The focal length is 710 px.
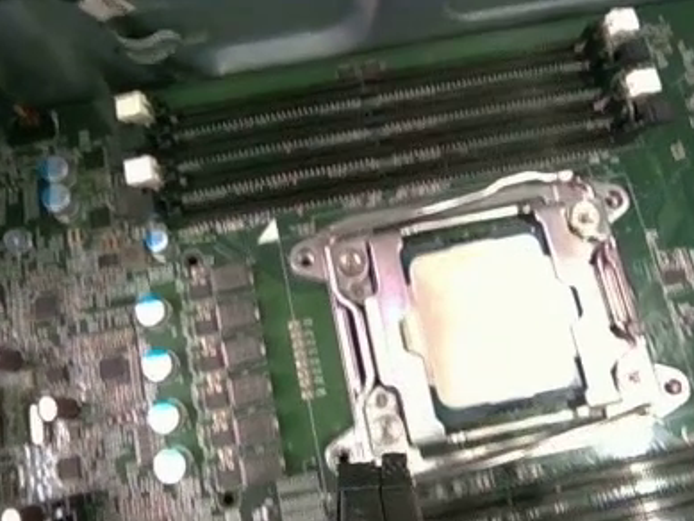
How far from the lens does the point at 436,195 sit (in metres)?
0.211

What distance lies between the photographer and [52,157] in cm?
20.3

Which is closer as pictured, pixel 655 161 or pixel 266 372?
pixel 266 372

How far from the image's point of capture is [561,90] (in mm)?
217

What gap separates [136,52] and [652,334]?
168 millimetres

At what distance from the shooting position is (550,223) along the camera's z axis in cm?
20.4

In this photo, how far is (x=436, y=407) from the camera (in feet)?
0.636

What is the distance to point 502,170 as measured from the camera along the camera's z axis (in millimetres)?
213

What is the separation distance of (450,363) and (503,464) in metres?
0.031

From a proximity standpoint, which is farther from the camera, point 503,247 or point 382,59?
point 382,59

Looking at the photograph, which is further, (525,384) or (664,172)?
(664,172)

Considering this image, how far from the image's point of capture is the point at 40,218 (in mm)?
206

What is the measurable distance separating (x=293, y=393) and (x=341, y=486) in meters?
0.054

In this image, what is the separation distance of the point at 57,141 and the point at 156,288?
5.6 centimetres

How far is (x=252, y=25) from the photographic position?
8.05 inches

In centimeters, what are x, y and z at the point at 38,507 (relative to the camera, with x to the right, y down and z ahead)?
(-7.9, 6.3, 18.4)

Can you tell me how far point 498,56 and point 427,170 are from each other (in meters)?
0.045

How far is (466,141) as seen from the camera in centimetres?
21.5

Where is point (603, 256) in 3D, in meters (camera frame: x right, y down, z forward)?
(0.073, -0.002, 0.204)

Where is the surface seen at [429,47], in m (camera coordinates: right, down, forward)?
(0.026, -0.068, 0.223)

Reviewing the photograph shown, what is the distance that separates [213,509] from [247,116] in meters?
0.112
